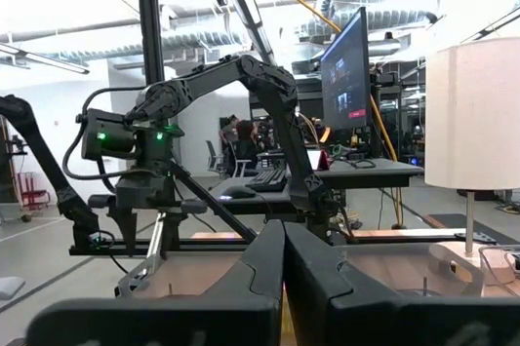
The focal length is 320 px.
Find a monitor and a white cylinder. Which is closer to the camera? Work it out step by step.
Monitor: at (345, 57), depth ≈ 116.2 cm
White cylinder: at (479, 72), depth ≈ 50.1 cm
Depths: 50.1 < 116.2
Closer to the camera: white cylinder
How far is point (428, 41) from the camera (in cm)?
441.9
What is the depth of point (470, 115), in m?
0.519
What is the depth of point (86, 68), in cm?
517.7
